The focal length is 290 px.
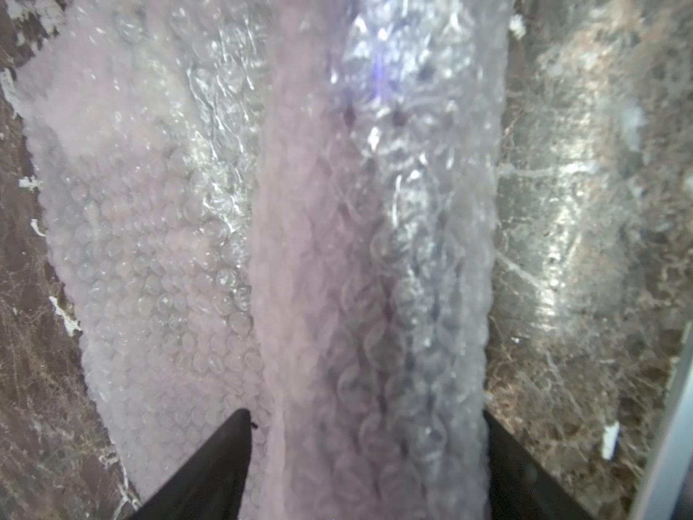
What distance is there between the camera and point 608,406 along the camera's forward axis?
0.10m

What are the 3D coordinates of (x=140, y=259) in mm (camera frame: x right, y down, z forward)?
(-111, 0, 163)

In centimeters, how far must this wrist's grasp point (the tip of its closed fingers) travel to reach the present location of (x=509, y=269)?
7.4

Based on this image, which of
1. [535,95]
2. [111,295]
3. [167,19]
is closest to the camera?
[535,95]

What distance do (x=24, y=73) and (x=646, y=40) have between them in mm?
273

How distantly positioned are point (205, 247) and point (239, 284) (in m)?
0.02

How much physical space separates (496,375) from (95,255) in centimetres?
21.8

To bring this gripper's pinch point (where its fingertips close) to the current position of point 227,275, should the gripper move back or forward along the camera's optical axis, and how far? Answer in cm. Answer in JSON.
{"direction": "forward", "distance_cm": 5.2}

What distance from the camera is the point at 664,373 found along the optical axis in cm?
9.6

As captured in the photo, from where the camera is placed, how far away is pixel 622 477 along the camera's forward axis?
0.350ft

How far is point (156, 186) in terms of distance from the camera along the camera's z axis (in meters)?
0.15

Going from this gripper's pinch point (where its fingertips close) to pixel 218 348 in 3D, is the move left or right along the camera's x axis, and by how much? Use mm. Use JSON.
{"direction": "left", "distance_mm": 72}

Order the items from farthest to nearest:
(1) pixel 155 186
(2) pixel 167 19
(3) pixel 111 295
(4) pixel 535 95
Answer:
(3) pixel 111 295 > (1) pixel 155 186 > (2) pixel 167 19 > (4) pixel 535 95

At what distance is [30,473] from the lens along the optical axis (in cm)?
25.7

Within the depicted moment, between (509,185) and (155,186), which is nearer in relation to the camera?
(509,185)

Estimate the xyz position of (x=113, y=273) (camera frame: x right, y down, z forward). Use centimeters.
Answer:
(-13.2, 0.7, 17.3)

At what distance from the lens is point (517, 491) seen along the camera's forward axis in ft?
0.23

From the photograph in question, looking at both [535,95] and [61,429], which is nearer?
[535,95]

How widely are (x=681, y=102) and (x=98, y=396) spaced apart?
0.32 meters

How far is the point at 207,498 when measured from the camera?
0.07m

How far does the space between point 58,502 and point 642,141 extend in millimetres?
430

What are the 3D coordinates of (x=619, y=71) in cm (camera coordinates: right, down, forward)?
(8.3, -5.4, 8.4)

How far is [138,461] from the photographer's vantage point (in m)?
0.20

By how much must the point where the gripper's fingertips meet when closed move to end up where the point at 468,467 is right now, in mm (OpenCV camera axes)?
(24, -4, -27)

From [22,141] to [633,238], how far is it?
0.970 ft

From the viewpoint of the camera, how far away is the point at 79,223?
0.17 metres

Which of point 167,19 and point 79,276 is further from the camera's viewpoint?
point 79,276
